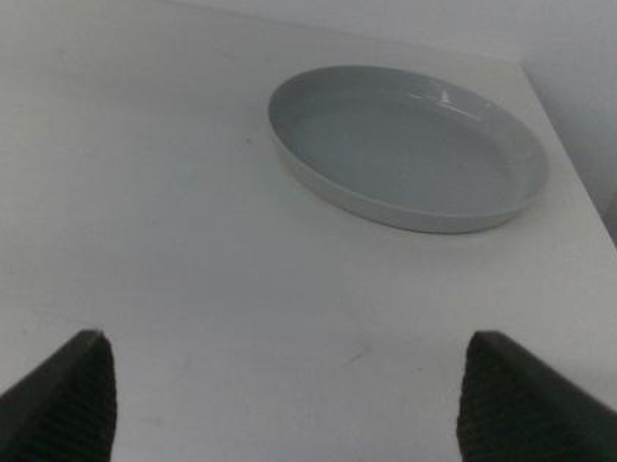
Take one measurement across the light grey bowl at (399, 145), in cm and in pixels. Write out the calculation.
Real size ≈ 17.8 cm
Edges: (270, 116), (542, 184)
Size in the image = sqrt((542 - 270)^2 + (184 - 116)^2) = 280 px
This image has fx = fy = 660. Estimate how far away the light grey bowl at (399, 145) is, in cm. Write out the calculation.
Distance from the camera = focal length * real size / size in the image = 660 * 17.8 / 280 = 42.0 cm
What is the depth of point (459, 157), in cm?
45.0
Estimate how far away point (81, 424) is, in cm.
9.7
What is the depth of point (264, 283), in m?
0.325
